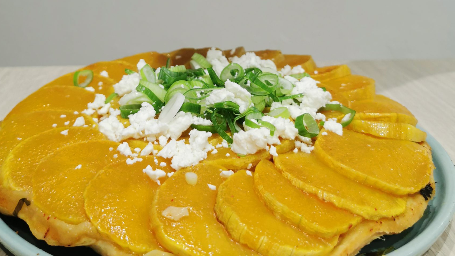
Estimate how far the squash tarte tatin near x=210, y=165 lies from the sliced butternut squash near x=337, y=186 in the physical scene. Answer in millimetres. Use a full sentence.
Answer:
The sliced butternut squash near x=337, y=186 and the squash tarte tatin near x=210, y=165 are 88 mm apart.
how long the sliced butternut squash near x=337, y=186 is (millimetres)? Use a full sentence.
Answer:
Judging from the image, the sliced butternut squash near x=337, y=186 is about 89 mm long.
